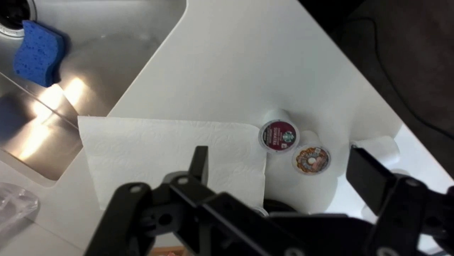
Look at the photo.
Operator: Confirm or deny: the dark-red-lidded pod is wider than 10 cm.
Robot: no
